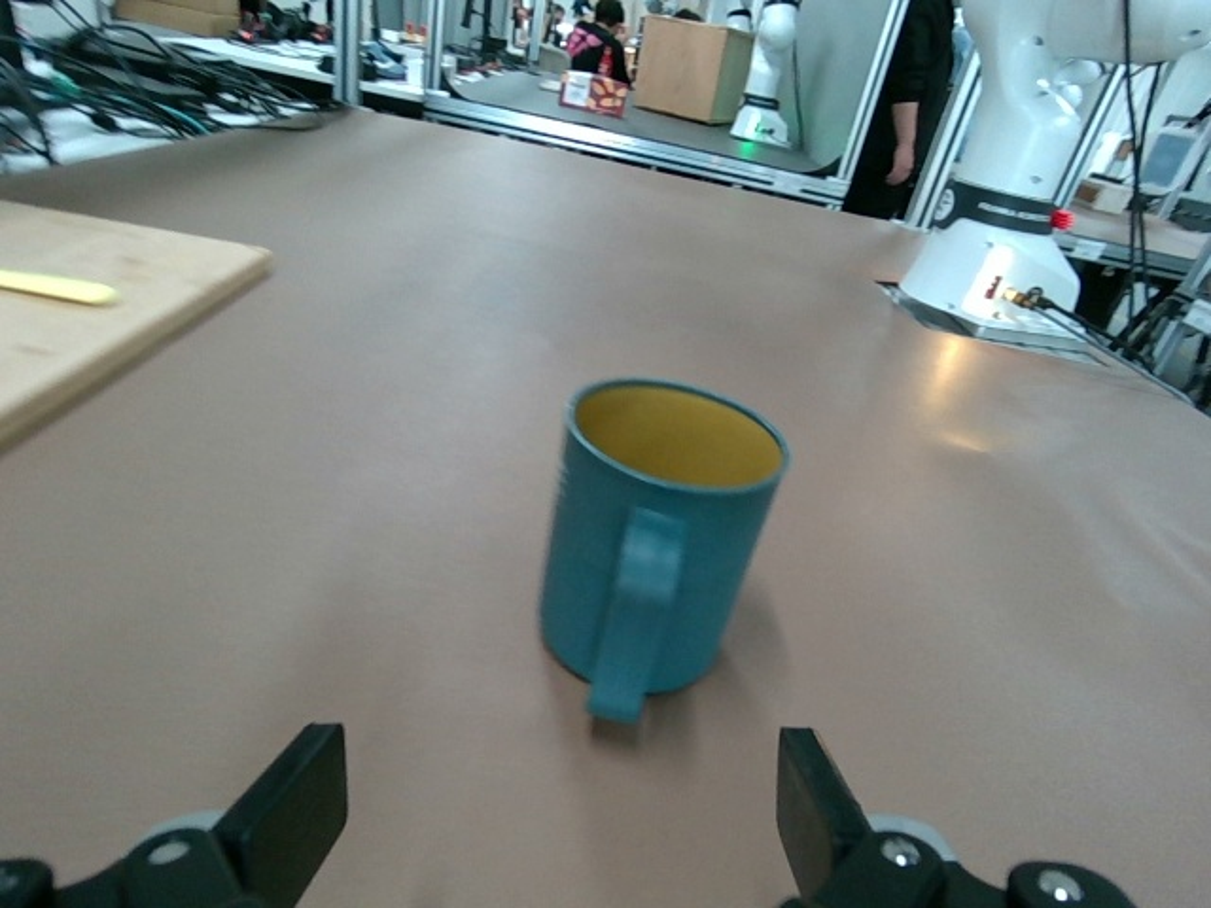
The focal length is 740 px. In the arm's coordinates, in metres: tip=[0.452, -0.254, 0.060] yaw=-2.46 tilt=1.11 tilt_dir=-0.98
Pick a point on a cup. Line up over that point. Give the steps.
Cup: pixel (653, 606)
Spot straight below the gripper: (530, 902)
Error right in the picture: about 0.025 m
Error up in the picture: about 0.058 m
Picture right, in the arm's axes = (cos(yaw), sin(yaw)) = (cos(-2.46), sin(-2.46)) = (-0.777, -0.630)
Picture up, in the arm's axes = (-sin(yaw), cos(yaw)) = (0.630, -0.777)
Move = error right * picture right + error up * picture up = 0.025 * (-0.777, -0.630) + 0.058 * (0.630, -0.777) = (0.017, -0.061) m
New position = tip + move = (0.452, -0.254) + (0.017, -0.061) = (0.469, -0.315) m
Length of the move = sqrt(0.017^2 + (-0.061)^2) = 0.063 m
Lined up already (within 0.02 m)? 0.063 >= 0.02, so no
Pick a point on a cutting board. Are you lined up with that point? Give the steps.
Cutting board: pixel (61, 349)
Spot straight below the gripper: (530, 902)
Error right in the picture: about -0.272 m
Error up in the picture: about 0.250 m
Picture right, in the arm's axes = (cos(yaw), sin(yaw)) = (cos(-2.46), sin(-2.46)) = (-0.777, -0.630)
Picture up, in the arm's axes = (-sin(yaw), cos(yaw)) = (0.630, -0.777)
Move = error right * picture right + error up * picture up = -0.272 * (-0.777, -0.630) + 0.250 * (0.630, -0.777) = (0.369, -0.023) m
New position = tip + move = (0.452, -0.254) + (0.369, -0.023) = (0.821, -0.277) m
Length of the move = sqrt(0.369^2 + (-0.023)^2) = 0.370 m
Lined up (within 0.02 m)? 0.370 >= 0.02, so no
